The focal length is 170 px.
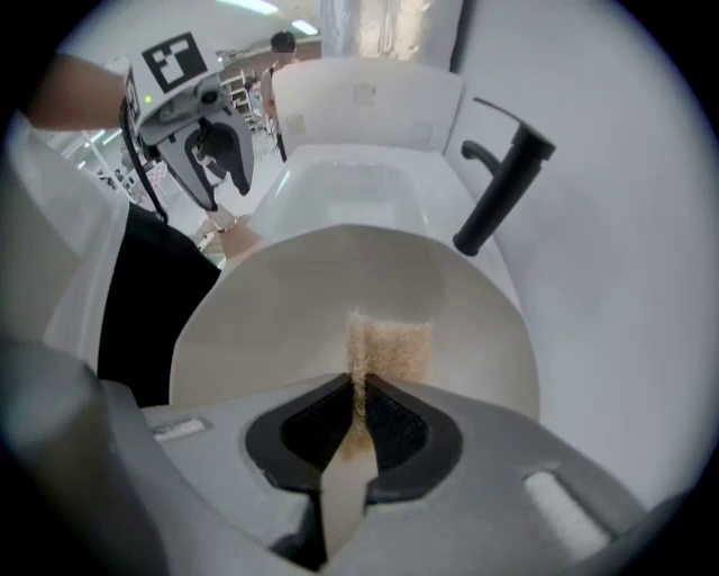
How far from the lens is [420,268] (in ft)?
0.69

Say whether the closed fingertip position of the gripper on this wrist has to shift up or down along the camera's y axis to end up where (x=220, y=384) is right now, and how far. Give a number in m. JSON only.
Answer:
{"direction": "down", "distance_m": 0.040}

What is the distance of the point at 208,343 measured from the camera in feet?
0.43

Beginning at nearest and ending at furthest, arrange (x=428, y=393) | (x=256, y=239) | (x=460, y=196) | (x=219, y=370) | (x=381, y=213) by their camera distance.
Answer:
(x=428, y=393) < (x=219, y=370) < (x=256, y=239) < (x=460, y=196) < (x=381, y=213)

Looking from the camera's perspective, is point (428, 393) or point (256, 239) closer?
point (428, 393)

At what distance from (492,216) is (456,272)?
0.09 m

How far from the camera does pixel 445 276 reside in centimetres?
19.3

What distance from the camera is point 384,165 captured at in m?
0.36

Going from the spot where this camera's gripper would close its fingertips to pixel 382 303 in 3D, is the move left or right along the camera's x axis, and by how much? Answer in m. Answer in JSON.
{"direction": "right", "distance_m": 0.036}

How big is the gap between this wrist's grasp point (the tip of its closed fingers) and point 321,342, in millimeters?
121

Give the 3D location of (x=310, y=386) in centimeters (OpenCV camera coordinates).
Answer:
(-2.8, 5.5, 8.5)

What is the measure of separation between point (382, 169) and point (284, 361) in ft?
1.46

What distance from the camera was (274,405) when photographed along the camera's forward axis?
0.06 meters

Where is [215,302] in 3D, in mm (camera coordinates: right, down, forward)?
(-156, 15, 147)

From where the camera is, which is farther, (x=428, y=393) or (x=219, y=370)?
(x=219, y=370)

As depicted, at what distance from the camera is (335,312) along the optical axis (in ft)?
0.77

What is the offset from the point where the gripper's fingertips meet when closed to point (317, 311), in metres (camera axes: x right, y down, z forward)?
(-0.054, -0.021, 0.120)

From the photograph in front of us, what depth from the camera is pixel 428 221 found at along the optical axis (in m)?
0.28

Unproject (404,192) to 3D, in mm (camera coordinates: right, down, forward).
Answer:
(98, -214, 347)

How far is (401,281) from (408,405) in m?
0.17

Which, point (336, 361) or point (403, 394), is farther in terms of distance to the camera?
point (336, 361)

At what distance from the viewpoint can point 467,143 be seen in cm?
17.6

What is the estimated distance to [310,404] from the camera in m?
0.07

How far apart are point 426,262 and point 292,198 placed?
29.1 cm

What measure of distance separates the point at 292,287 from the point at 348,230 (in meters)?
0.11

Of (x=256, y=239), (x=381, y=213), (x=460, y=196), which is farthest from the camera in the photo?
(x=381, y=213)

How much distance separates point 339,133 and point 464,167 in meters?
0.36
